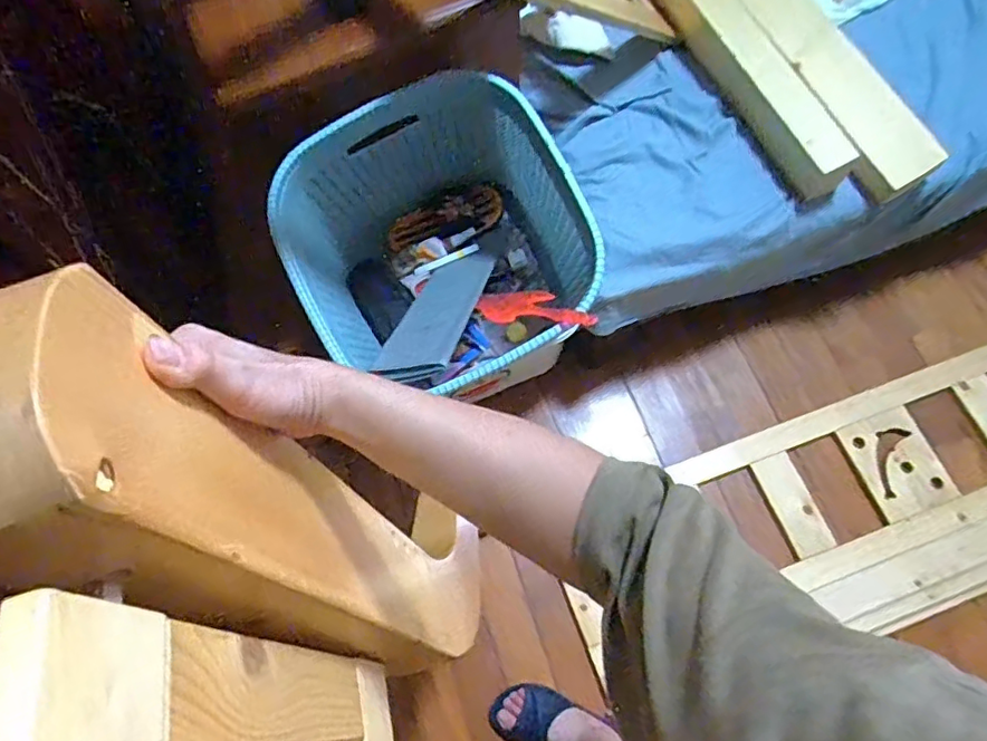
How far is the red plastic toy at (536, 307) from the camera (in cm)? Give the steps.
Edge pixels: (478, 313), (595, 316)
Physical span ≈ 17.0 cm
Span in pixels = sqrt((595 - 478)^2 + (316 - 313)^2) = 117 px
Focal length ≈ 630 px
Distance = focal length * physical span / span in pixels = 630 * 17.0 / 117 = 91.5 cm
